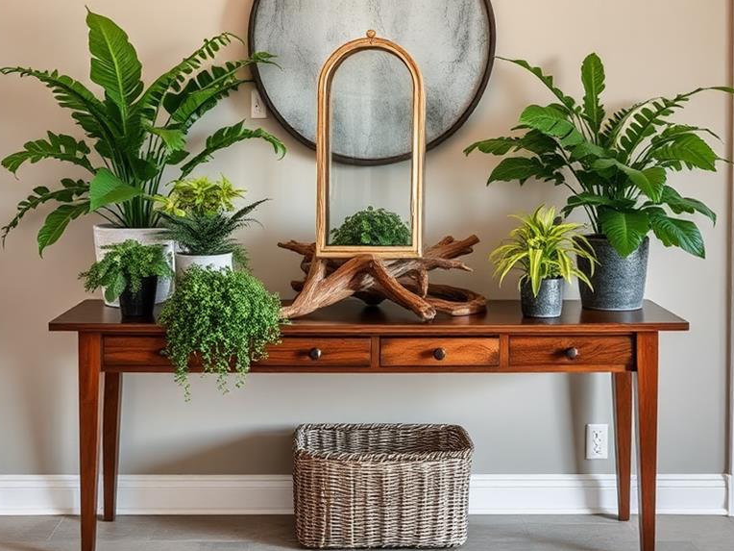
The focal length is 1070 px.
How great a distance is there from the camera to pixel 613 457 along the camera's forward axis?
11.4 ft

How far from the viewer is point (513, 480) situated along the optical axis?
3.47 m

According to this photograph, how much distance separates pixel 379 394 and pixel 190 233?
87 cm

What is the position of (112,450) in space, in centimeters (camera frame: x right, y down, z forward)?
(-79, 55, 335)

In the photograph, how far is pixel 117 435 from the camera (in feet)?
11.0

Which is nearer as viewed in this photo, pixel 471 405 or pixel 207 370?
pixel 207 370

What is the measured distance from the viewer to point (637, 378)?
2.95 m

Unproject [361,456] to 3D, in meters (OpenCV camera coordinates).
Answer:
(-0.02, 0.51, 3.04)

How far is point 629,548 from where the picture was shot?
125 inches

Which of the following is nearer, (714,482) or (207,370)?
(207,370)

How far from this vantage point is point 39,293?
341cm

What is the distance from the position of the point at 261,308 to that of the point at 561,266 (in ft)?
2.78

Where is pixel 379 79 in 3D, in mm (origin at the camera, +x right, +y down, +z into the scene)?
(34, -562, 3082)

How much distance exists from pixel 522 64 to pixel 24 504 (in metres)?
2.08

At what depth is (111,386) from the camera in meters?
3.34

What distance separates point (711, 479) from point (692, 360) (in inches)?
15.5

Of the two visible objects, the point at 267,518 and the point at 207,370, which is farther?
the point at 267,518

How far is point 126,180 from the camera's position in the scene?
3154 mm

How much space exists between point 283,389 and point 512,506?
828mm

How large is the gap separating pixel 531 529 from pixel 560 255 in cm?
89

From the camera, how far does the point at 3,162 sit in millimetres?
2986
